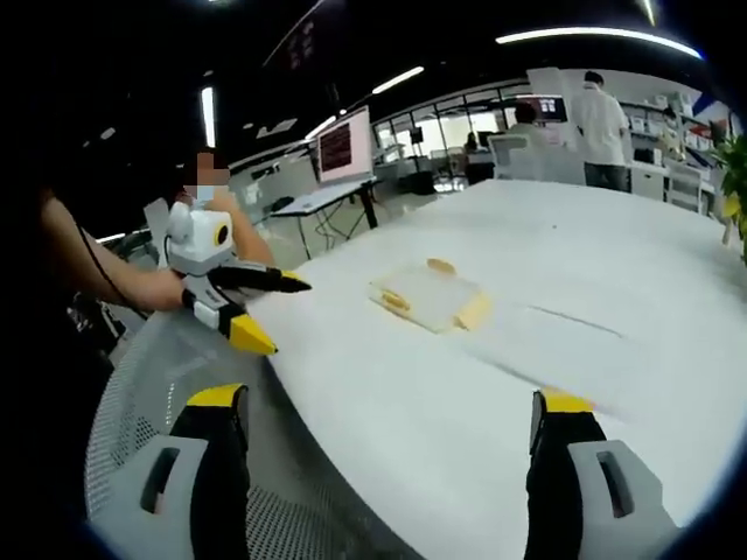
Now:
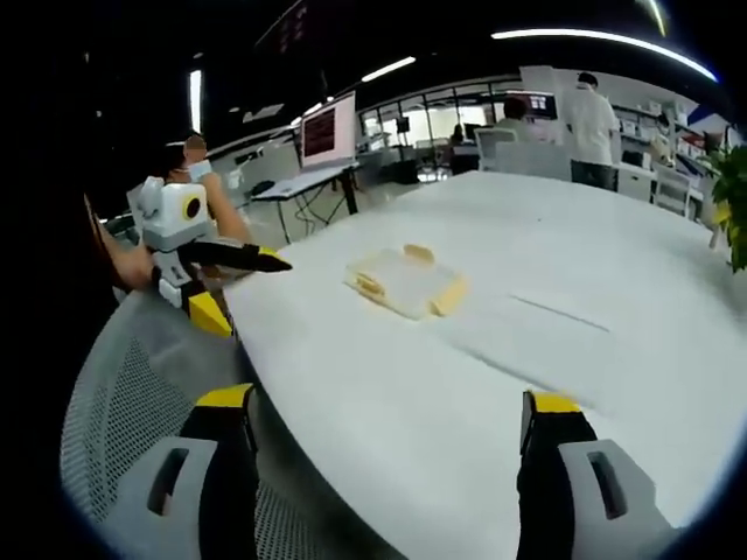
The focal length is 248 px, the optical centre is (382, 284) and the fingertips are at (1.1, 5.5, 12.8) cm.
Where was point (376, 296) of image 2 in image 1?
[401, 311]
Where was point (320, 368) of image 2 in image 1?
[347, 381]
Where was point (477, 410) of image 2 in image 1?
[501, 419]
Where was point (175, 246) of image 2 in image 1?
[206, 271]
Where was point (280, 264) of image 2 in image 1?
[302, 285]
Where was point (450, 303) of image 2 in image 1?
[473, 315]
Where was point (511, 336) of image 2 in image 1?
[533, 346]
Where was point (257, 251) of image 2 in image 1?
[279, 274]
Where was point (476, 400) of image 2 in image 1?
[500, 410]
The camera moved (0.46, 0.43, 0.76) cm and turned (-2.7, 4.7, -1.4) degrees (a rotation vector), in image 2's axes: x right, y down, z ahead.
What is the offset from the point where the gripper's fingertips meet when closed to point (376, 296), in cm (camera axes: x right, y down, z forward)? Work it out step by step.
In image 1: (401, 311)
Lens distortion: small
With the camera's turn undone = (401, 311) rotated by (2.7, -4.7, 1.4) degrees = (380, 299)
Shift in x = 380 − 376 = 4 px, too small to triangulate
Estimated depth ≈ 33.0 cm
Right of the camera = (x − centre x) × depth / focal length = (376 − 382) × 33.0 / 248 = -0.8 cm
Down from the camera = (y − centre y) × depth / focal length = (296 − 284) × 33.0 / 248 = 1.6 cm
From the fingertips = (right, down, depth) − fingertips = (-0.8, 1.6, 33.0) − (1.1, 5.5, 12.8) = (-1.9, -3.9, 20.2) cm
Between the fingers? no
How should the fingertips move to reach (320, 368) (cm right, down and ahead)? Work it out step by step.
In image 1: (347, 381)
Lens distortion: small
With the camera's turn undone = (347, 381) rotated by (2.7, -4.7, 1.4) degrees = (325, 368)
Shift in x = 325 − 320 = 5 px, too small to triangulate
Estimated depth ≈ 25.4 cm
Right of the camera ≈ -6.7 cm
Down from the camera ≈ 9.1 cm
From the fingertips = (right, down, depth) − fingertips = (-6.7, 9.1, 25.4) − (1.1, 5.5, 12.8) = (-7.8, 3.6, 12.6) cm
Between the fingers? no
